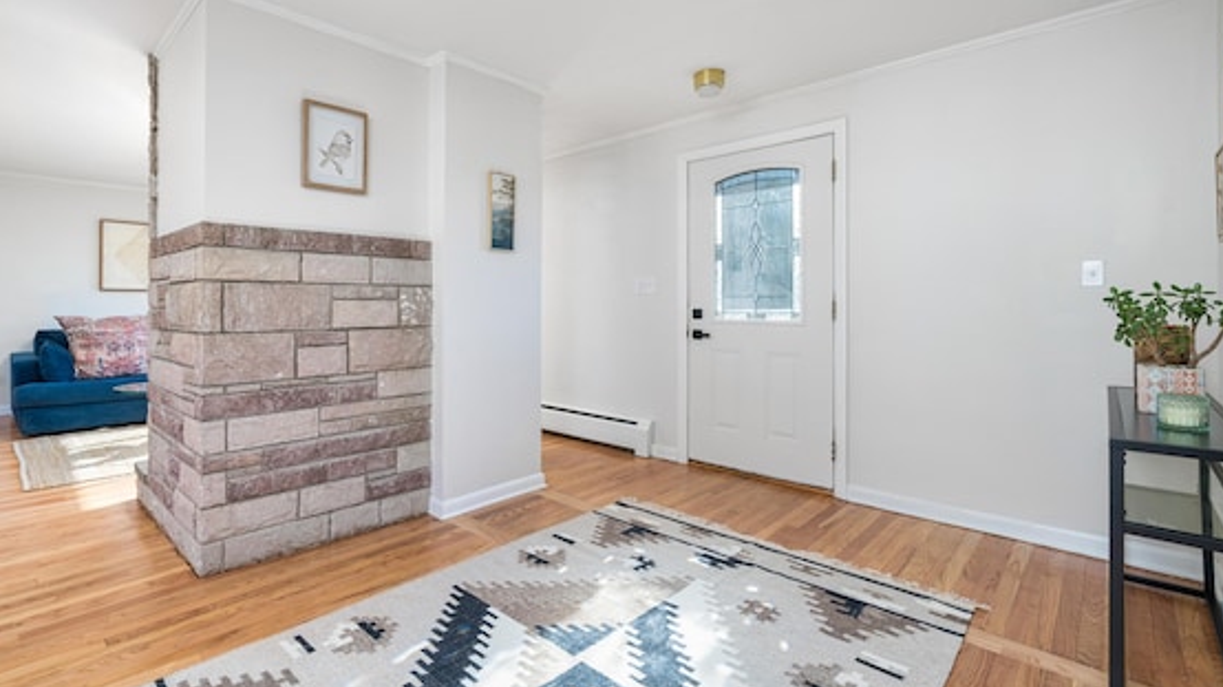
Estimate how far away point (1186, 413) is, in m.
1.564
